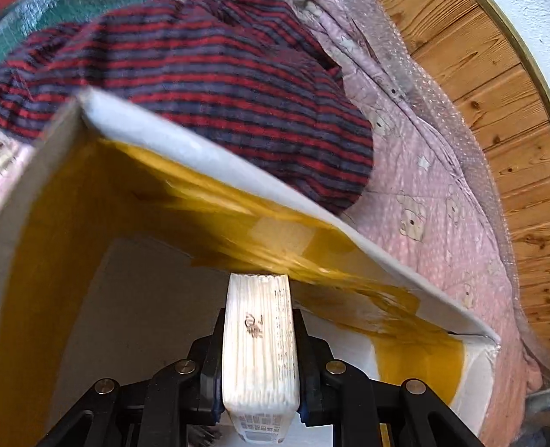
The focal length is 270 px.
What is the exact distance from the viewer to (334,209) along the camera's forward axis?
190mm

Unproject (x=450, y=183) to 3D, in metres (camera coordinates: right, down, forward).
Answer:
(0.278, -0.069, 0.354)

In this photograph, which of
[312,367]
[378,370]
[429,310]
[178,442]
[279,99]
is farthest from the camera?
[378,370]

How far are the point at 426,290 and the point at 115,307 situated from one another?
0.160 metres

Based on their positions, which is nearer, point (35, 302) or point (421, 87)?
point (35, 302)

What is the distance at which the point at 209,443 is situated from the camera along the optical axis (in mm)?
117

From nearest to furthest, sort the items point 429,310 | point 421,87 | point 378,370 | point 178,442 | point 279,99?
1. point 178,442
2. point 429,310
3. point 279,99
4. point 378,370
5. point 421,87

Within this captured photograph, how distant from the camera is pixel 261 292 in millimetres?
96

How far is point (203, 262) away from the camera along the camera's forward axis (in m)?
0.141

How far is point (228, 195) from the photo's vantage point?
0.203 feet

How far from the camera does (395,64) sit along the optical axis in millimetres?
285

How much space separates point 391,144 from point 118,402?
347mm

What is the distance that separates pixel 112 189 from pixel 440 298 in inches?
5.05

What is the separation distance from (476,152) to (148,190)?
450mm

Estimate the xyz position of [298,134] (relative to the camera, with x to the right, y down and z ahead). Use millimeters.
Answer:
(14, -54, 155)

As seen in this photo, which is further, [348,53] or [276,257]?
[348,53]

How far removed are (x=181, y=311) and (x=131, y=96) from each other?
0.140 metres

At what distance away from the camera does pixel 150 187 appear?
0.075 metres

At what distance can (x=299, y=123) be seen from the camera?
0.511 feet

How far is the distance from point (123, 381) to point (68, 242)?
0.107 m

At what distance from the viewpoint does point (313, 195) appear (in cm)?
17.6

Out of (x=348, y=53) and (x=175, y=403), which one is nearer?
(x=175, y=403)

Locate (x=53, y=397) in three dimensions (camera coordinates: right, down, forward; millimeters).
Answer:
(-128, 98, 88)
